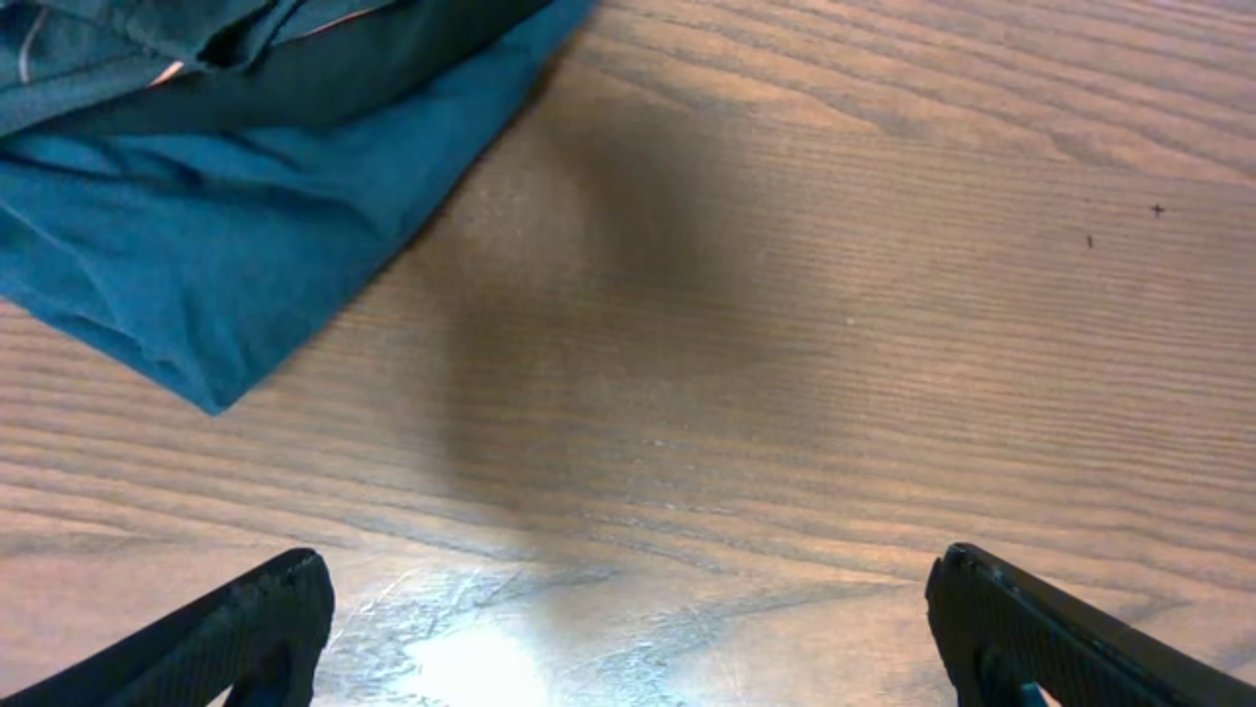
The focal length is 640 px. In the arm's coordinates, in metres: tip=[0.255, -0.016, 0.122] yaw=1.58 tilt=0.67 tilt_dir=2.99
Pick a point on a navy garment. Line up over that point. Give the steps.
Navy garment: pixel (216, 217)
Going straight down, the gripper lands at: (579, 527)
Offset right in the image: about -0.106 m
Offset up in the image: about 0.085 m
Image right, in the arm's axes = (cos(yaw), sin(yaw)) = (cos(1.58), sin(1.58)) = (-0.009, 1.000)
Image up, in the arm's axes = (-sin(yaw), cos(yaw)) = (-1.000, -0.009)
Move = offset right * image right + offset up * image up = -0.106 * (-0.009, 1.000) + 0.085 * (-1.000, -0.009) = (-0.084, -0.107) m
Target = tip + move = (0.255, -0.016) + (-0.084, -0.107) = (0.171, -0.123) m
Distance to move = sqrt((-0.084)^2 + (-0.107)^2) = 0.136 m
Lined up before moving (within 0.02 m)? 0.136 >= 0.02, so no
